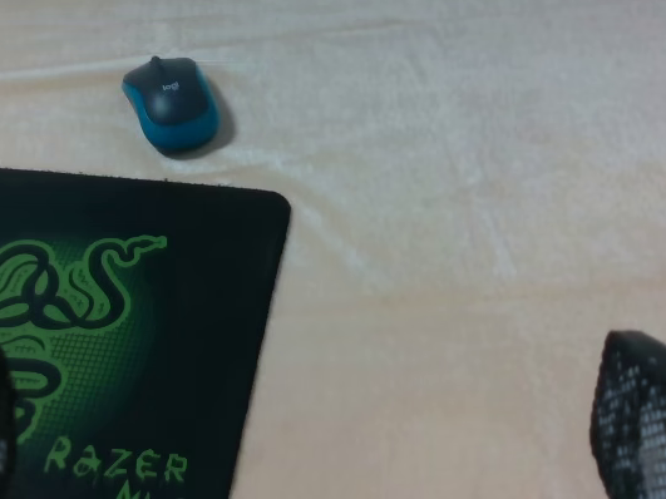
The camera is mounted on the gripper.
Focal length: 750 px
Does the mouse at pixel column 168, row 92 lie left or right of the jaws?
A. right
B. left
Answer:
B
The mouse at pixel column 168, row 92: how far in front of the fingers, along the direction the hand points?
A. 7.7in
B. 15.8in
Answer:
B
